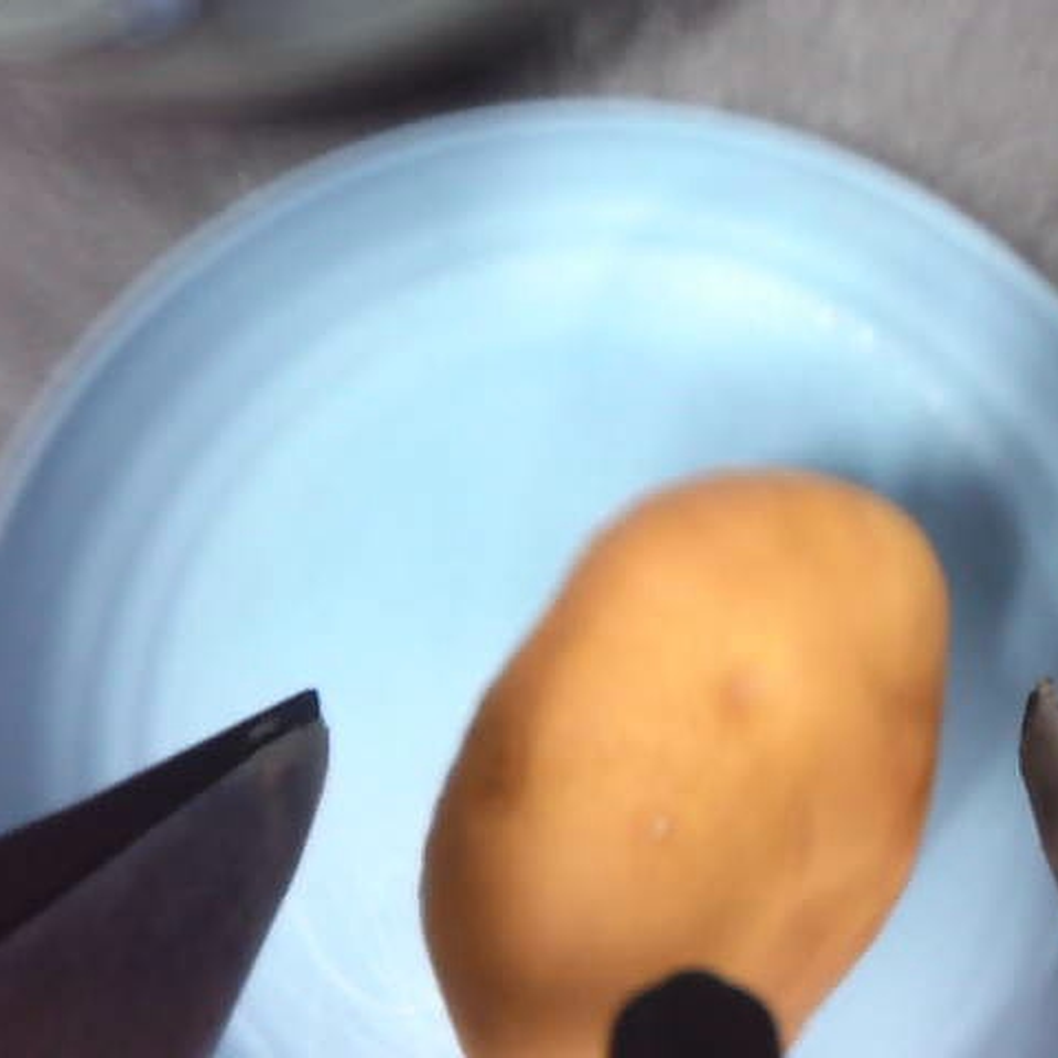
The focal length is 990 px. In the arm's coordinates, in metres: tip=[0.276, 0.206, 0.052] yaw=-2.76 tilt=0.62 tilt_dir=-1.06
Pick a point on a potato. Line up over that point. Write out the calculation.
Potato: pixel (706, 752)
Spot straight below the gripper: (678, 718)
Gap right in the image ≈ 0.004 m
Gap up in the image ≈ -0.005 m
Image right, in the arm's axes = (cos(yaw), sin(yaw)) = (cos(-2.76), sin(-2.76)) = (-0.928, -0.372)
Image up, in the arm's axes = (-sin(yaw), cos(yaw)) = (0.372, -0.928)
Move = gap right * image right + gap up * image up = 0.004 * (-0.928, -0.372) + (-0.005) * (0.372, -0.928) = (-0.006, 0.003) m
New position = tip + move = (0.276, 0.206) + (-0.006, 0.003) = (0.270, 0.209) m
Length of the move = sqrt((-0.006)^2 + 0.003^2) = 0.007 m
Lined up before the move (within 0.02 m)? 0.007 < 0.02, so yes
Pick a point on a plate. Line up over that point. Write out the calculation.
Plate: pixel (400, 397)
Spot straight below the gripper: (678, 718)
Gap right in the image ≈ -0.053 m
Gap up in the image ≈ 0.058 m
Image right, in the arm's axes = (cos(yaw), sin(yaw)) = (cos(-2.76), sin(-2.76)) = (-0.928, -0.372)
Image up, in the arm's axes = (-sin(yaw), cos(yaw)) = (0.372, -0.928)
Move = gap right * image right + gap up * image up = -0.053 * (-0.928, -0.372) + 0.058 * (0.372, -0.928) = (0.071, -0.034) m
New position = tip + move = (0.276, 0.206) + (0.071, -0.034) = (0.347, 0.172) m
Length of the move = sqrt(0.071^2 + (-0.034)^2) = 0.079 m
Lined up before the move (within 0.02 m)? 0.079 >= 0.02, so no
